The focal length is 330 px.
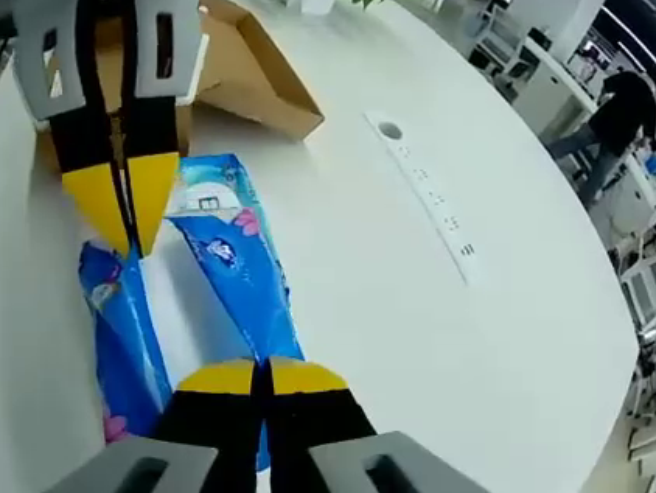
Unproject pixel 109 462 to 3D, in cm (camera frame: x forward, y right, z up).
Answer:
(4.4, -4.0, -4.6)

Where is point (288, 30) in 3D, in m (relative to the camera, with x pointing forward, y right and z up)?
(0.559, -0.063, 0.437)

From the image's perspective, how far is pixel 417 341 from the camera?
0.317 m

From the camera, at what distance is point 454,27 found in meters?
3.850

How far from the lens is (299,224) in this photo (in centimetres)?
33.2

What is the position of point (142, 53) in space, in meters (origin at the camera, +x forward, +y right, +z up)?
(0.090, -0.065, 0.070)

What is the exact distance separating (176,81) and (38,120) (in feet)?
0.186

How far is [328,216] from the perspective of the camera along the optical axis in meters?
0.350

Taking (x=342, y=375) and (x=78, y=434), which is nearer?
(x=78, y=434)

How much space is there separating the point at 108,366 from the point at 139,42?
0.129 metres

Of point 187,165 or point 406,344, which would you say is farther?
point 406,344

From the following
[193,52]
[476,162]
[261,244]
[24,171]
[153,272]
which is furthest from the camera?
[476,162]

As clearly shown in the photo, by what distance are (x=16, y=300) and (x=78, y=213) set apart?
108mm

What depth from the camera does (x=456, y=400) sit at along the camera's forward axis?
30.0cm

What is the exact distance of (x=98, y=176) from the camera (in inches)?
3.81

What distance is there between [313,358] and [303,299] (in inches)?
2.16

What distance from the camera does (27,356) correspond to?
0.171 metres

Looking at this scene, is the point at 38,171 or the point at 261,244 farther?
the point at 38,171

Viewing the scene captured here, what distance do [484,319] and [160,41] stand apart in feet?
1.336

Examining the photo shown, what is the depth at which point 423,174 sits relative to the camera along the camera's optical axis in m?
0.449

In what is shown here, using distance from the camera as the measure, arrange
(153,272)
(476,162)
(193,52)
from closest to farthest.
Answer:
(193,52) → (153,272) → (476,162)

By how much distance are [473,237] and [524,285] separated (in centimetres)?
11.8

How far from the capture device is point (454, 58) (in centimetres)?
82.5
